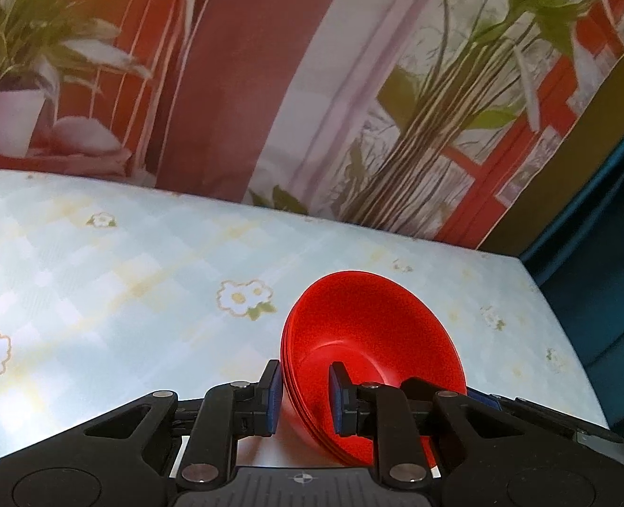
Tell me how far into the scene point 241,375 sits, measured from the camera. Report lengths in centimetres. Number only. 22
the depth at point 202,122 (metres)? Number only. 0.36
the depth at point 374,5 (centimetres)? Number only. 28
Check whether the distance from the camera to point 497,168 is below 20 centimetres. no
